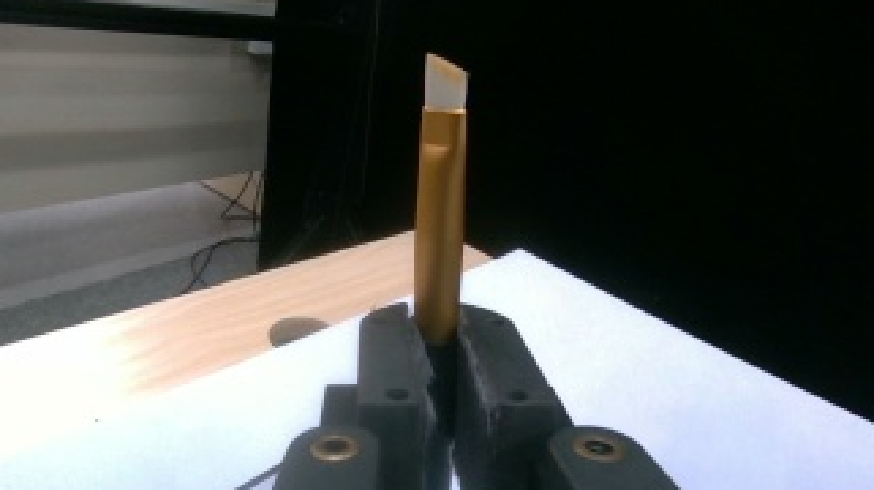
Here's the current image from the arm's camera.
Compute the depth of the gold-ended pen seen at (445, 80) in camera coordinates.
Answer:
Its depth is about 0.093 m.
